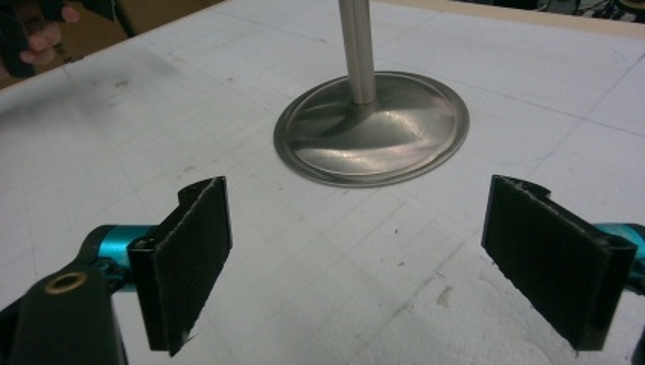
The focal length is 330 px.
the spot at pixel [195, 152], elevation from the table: 0.0 centimetres
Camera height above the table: 14.6 centimetres
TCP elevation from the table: 6.4 centimetres
